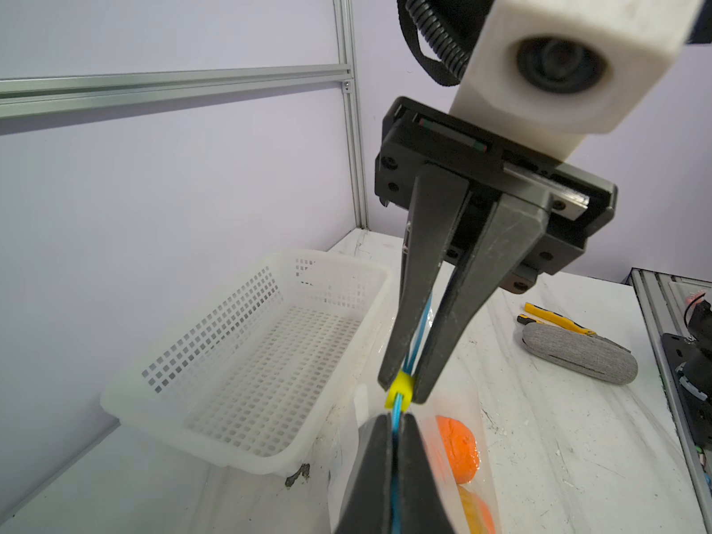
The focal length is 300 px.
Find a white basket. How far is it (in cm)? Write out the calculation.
Position in the image: (233, 390)
Edge pixels: (187, 452), (306, 250)
Span in the image = √((306 - 187)² + (452 - 250)²) = 234 px
Physical span ≈ 35.7 cm
Distance = focal length · physical span / span in the image = 300 · 35.7 / 234 = 45.8 cm
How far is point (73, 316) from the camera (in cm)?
37.9
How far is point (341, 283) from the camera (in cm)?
58.5
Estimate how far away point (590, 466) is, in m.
0.37
